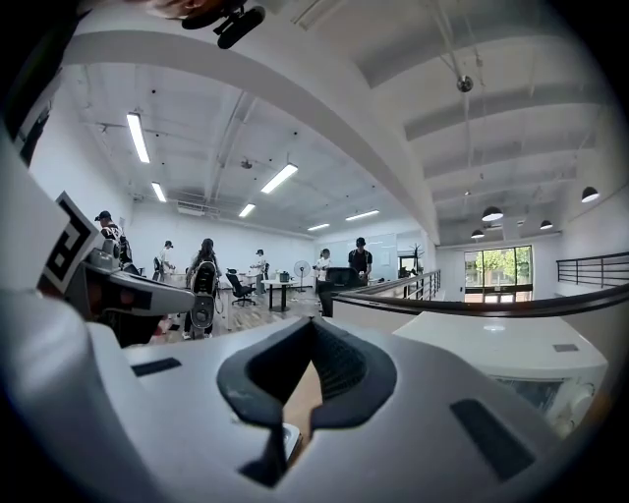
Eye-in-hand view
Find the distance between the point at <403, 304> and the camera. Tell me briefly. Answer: Roughly 0.55 m.
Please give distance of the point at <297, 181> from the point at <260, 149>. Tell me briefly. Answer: Estimated: 1.40 m.
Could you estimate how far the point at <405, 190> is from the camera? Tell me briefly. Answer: Roughly 1.70 m from the viewpoint.
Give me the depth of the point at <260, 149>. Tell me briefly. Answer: That's 2.78 m.
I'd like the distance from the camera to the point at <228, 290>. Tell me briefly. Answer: The depth is 2.23 m.
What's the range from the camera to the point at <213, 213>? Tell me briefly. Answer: 4.49 m, roughly.
